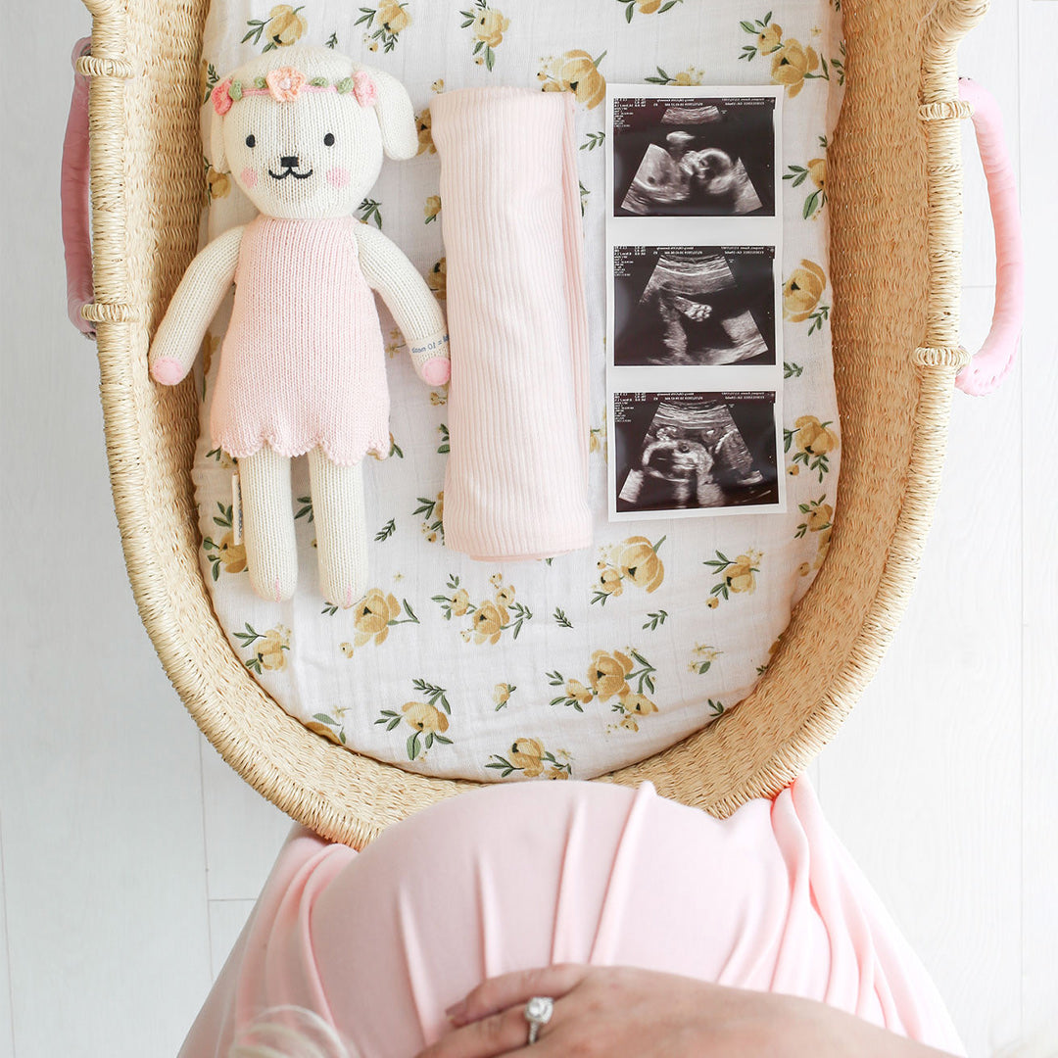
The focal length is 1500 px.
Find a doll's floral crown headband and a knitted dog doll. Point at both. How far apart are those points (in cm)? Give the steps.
Doll's floral crown headband: pixel (291, 88), depth ≈ 85.4 cm
Knitted dog doll: pixel (306, 306), depth ≈ 88.2 cm
Difference across the image ≈ 12.0 cm
Depth difference = 88.2 − 85.4 = 2.8 cm
Total distance = √(difference across the image² + depth difference²) = √(12.0² + 2.8²) = 12.3 cm
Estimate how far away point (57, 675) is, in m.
1.043
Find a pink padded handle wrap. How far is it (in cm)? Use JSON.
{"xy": [1006, 249], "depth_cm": 87.4}
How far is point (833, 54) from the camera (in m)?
0.952
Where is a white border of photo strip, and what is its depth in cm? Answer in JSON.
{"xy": [695, 237], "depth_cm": 94.7}
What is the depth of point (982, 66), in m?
1.033
